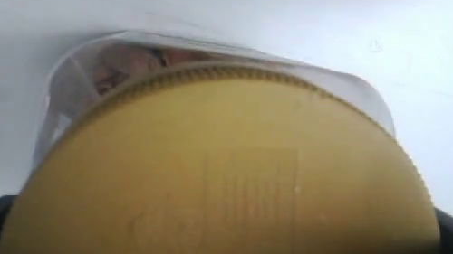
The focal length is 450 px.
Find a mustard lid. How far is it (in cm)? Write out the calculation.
Pixel: (216, 201)
Endpoints: (7, 217), (434, 217)
Size in the image = 434 − 7 = 427 px
Physical size ≈ 7.6 cm
Distance = focal length × physical size ÷ size in the image = 450 × 7.6 ÷ 427 = 8.0 cm
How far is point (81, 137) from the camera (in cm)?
7.4
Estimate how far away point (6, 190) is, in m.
0.246
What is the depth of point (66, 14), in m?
0.230
